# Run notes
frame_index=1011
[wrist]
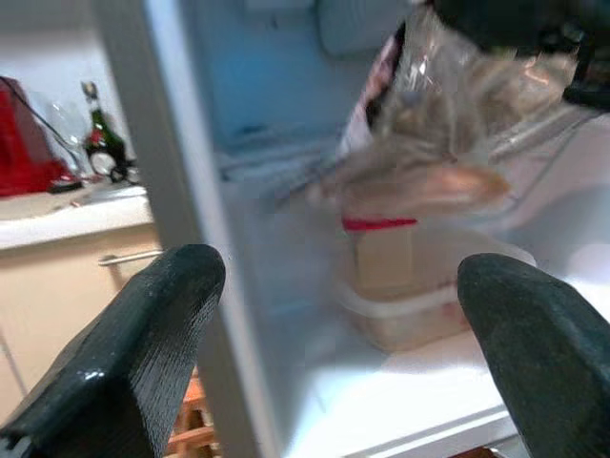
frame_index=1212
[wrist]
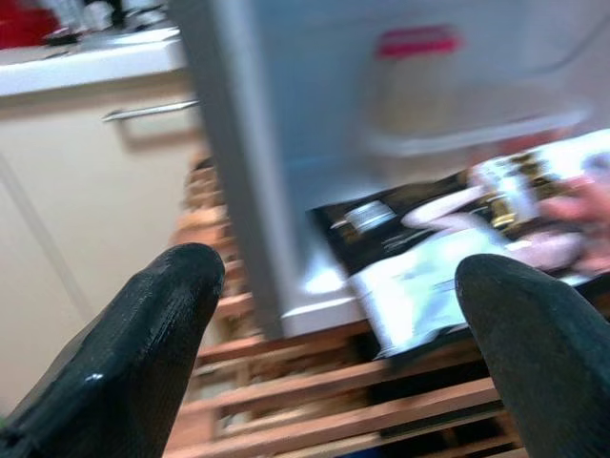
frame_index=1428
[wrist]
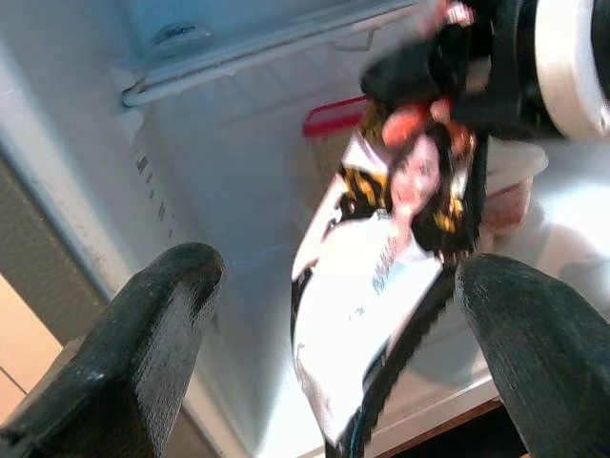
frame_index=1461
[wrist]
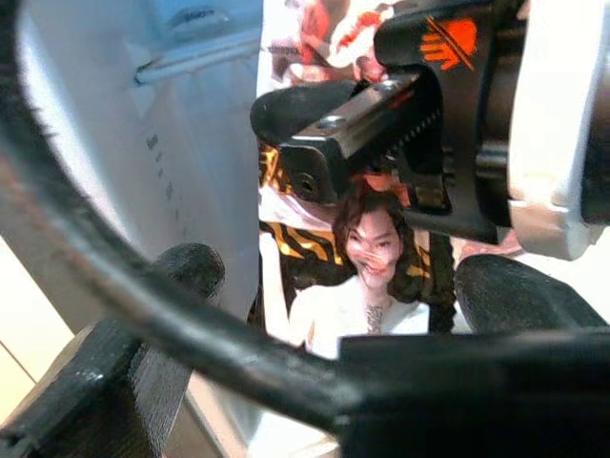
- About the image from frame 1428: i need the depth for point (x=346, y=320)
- 15.9cm from the camera.
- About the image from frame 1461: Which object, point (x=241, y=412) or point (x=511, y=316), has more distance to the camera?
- Point (x=241, y=412) lies farther out.
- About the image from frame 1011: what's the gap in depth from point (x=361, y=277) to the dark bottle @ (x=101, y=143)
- About 59.0cm.
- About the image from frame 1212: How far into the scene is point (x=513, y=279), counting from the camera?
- 7.9cm from the camera.
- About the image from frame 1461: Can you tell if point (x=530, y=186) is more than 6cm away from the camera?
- yes
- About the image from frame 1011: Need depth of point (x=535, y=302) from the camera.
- The camera is 7.0cm from point (x=535, y=302).
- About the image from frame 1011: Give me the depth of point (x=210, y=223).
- Its depth is about 19.6cm.
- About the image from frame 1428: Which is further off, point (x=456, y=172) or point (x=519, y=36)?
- That's point (x=456, y=172).
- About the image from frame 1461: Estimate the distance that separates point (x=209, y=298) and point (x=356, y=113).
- Roughly 6.1cm in a straight line.
